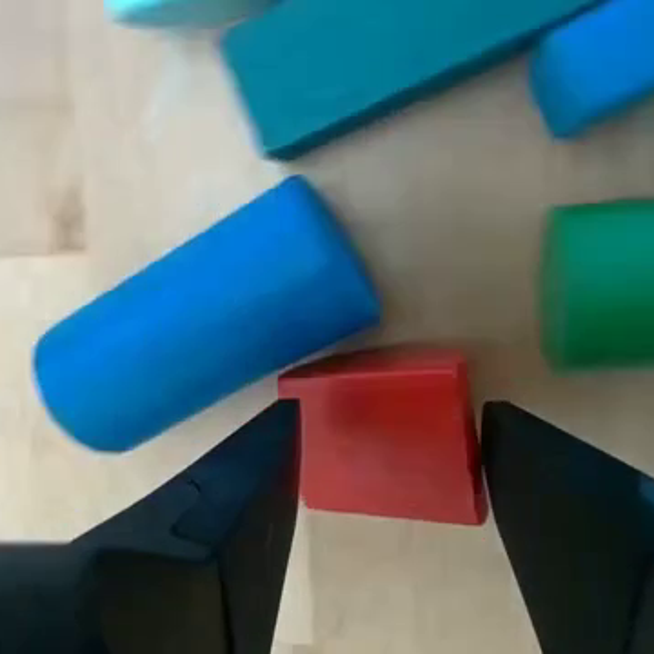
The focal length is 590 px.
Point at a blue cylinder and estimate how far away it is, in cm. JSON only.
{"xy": [257, 293], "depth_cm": 10.0}
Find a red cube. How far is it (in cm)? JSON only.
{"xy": [391, 465], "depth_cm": 10.6}
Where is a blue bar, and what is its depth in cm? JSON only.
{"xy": [636, 46], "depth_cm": 8.8}
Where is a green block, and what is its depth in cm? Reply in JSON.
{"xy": [333, 60], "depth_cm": 10.4}
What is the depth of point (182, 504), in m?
0.067
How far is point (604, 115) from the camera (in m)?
0.092
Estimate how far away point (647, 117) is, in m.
0.109
